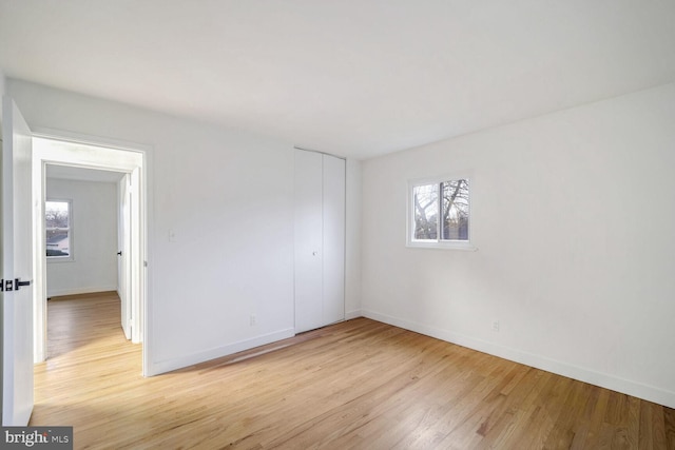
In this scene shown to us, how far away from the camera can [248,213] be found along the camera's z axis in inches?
137

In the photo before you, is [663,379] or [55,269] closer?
[663,379]

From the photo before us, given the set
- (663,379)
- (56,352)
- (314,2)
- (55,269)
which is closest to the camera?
(314,2)

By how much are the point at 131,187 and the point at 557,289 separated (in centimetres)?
493

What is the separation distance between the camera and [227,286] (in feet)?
10.9

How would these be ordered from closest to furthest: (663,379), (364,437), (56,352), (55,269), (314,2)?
(314,2)
(364,437)
(663,379)
(56,352)
(55,269)

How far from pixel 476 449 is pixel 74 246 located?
8.20 metres

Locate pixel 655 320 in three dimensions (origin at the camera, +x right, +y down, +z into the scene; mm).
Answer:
(2553, 770, 2371)

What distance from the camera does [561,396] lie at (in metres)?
2.44

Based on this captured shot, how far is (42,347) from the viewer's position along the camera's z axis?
10.2 feet

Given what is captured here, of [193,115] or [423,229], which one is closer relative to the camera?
[193,115]

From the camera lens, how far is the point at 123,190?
4352 millimetres

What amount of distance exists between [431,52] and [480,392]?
268cm

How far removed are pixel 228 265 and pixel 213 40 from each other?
2245mm

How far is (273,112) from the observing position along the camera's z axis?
2.88 metres

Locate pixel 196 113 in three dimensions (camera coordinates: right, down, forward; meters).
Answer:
(-1.38, -1.10, 2.89)

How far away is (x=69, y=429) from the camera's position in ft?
6.57

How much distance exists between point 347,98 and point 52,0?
6.18 ft

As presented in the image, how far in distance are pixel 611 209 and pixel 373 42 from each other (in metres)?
2.50

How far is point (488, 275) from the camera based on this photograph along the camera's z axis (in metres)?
3.32

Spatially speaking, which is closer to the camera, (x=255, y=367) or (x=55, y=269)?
(x=255, y=367)

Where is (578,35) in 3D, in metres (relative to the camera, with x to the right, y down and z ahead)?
(1.43, -1.13, 1.75)

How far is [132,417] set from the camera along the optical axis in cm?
215
